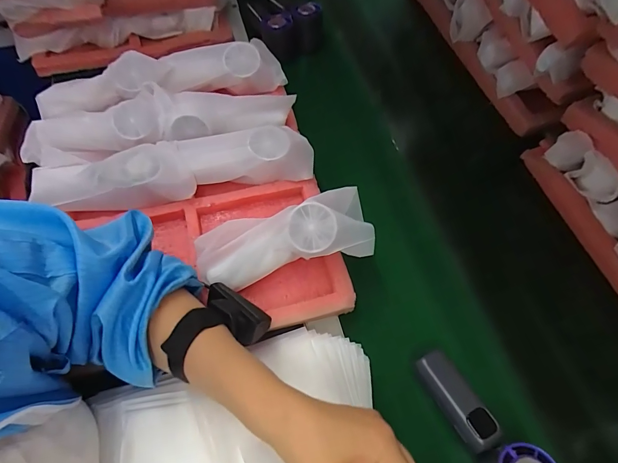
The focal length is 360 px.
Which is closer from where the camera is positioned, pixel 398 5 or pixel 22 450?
pixel 22 450

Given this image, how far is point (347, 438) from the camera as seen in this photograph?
0.244m

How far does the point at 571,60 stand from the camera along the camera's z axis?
1.659 ft

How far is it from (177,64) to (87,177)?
21.8 centimetres

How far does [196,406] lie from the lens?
339 mm

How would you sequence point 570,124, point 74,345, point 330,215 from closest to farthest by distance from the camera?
point 74,345 → point 330,215 → point 570,124

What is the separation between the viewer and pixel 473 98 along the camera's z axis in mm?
669

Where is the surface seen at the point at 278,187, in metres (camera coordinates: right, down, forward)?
(-0.042, -0.057, 0.465)

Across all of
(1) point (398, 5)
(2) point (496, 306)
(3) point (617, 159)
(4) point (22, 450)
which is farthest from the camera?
(1) point (398, 5)

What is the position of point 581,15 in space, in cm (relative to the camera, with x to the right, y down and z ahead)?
(34.2, -27.3, 48.6)

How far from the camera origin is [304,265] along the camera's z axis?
0.431m

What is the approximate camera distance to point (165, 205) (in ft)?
1.423

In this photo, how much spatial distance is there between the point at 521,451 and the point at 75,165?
561 millimetres

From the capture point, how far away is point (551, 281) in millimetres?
637

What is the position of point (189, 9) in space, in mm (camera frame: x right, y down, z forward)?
(-200, -367, 589)

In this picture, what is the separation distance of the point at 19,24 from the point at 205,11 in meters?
0.284

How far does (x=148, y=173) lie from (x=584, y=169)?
0.566 metres

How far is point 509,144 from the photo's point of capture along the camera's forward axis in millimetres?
611

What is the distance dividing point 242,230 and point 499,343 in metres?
0.538

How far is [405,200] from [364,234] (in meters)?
0.254

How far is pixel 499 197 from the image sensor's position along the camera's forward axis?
1.999 ft

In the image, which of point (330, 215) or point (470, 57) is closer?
point (330, 215)

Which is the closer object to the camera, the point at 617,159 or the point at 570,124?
the point at 617,159
